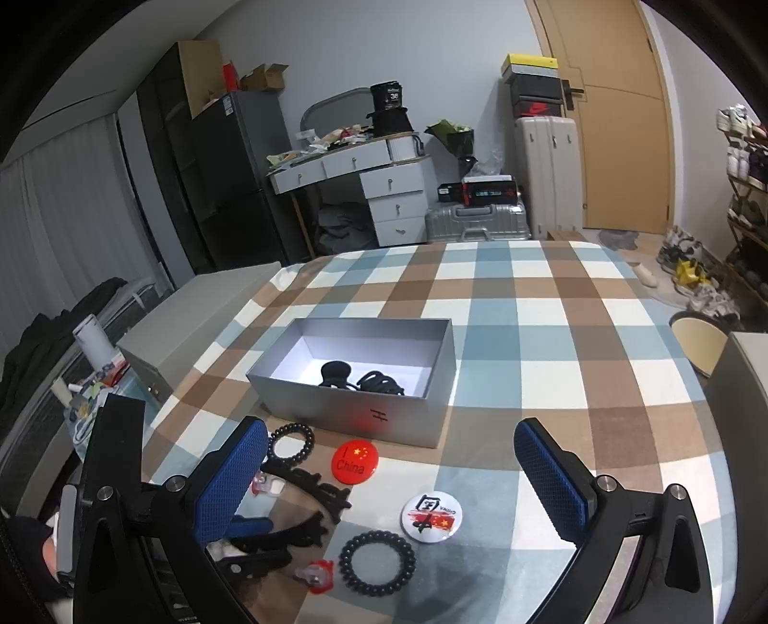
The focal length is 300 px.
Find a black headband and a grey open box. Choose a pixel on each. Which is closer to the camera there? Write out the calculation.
Black headband: at (312, 485), depth ~ 21.3 cm
Grey open box: at (298, 391), depth ~ 24.4 cm
Comparison: 21.3 < 24.4
Closer: black headband
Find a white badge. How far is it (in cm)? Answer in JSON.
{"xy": [432, 517], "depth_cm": 17.7}
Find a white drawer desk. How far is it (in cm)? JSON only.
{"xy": [384, 192], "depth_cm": 147.6}
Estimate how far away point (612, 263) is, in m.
0.40
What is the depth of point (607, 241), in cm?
141.2
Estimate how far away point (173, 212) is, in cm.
200.1
